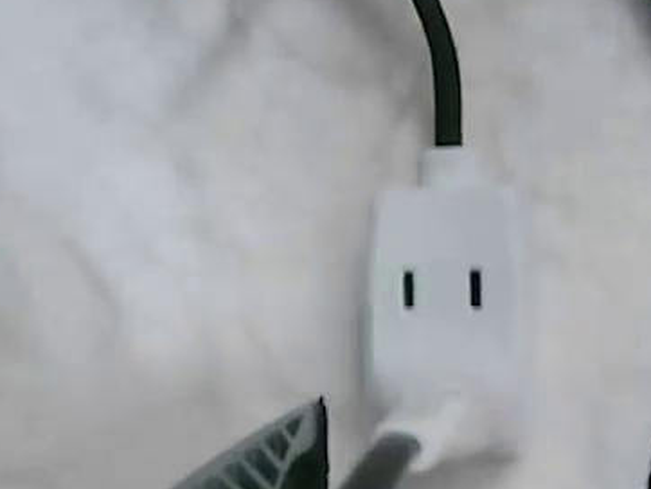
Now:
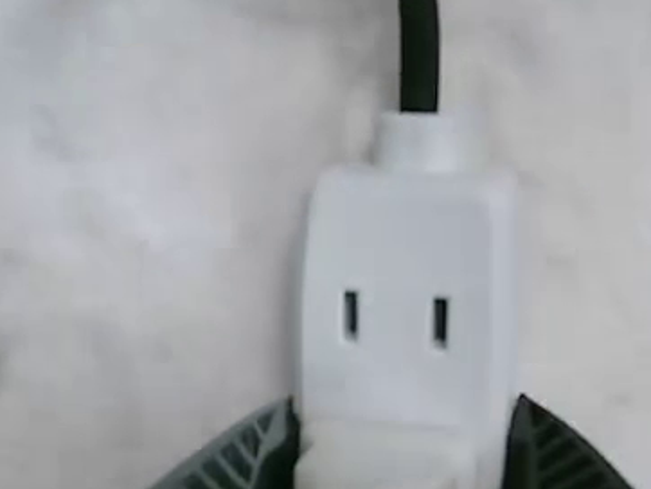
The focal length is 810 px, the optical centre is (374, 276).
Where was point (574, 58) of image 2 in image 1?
[558, 103]
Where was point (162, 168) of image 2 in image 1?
[262, 187]
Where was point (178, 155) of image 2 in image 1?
[274, 178]
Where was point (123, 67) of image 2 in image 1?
[241, 117]
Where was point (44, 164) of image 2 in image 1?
[180, 186]
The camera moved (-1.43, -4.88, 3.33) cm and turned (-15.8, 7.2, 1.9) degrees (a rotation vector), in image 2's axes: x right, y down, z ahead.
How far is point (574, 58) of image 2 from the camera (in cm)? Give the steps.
In image 1: (558, 103)
Lens distortion: small
Without the rotation = (558, 103) rotated by (15.8, -7.2, -1.9) degrees = (456, -151)
Shift in y = -151 - 58 = -209 px
Pixels from centre = -151 - 276 = -427 px
Depth = (focal length * move down - pixels from centre * move ahead) / shift = (810 * (-4.88) - (-427) * 3.33) / (-209) = (-3952.8 - (-1421.91)) / (-209) = -2530.89 / (-209) = 12.1 cm
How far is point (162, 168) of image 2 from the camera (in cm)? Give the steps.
In image 1: (262, 187)
Lens distortion: small
Without the rotation = (262, 187) rotated by (15.8, -7.2, -1.9) degrees = (136, -53)
Shift in y = -53 - 168 = -221 px
Pixels from centre = -53 - 276 = -329 px
Depth = (focal length * move down - pixels from centre * move ahead) / shift = (810 * (-4.88) - (-329) * 3.33) / (-221) = (-3952.8 - (-1095.57)) / (-221) = -2857.23 / (-221) = 12.9 cm
